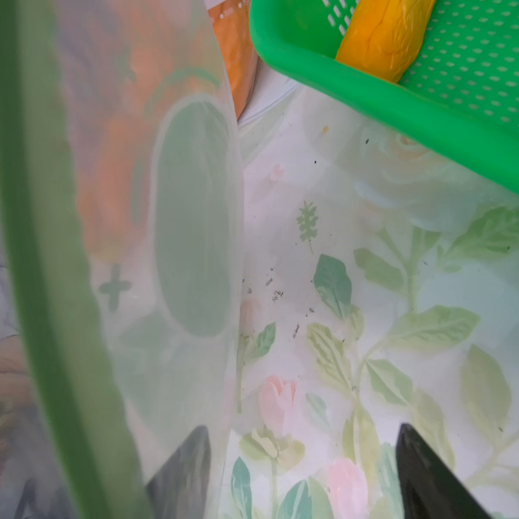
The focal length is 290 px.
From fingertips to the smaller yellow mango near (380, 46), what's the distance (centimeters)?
23

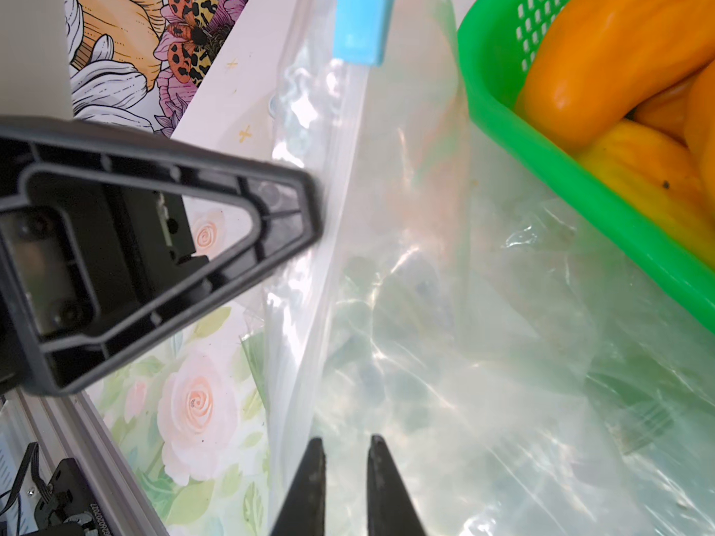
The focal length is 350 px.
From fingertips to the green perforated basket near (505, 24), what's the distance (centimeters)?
25

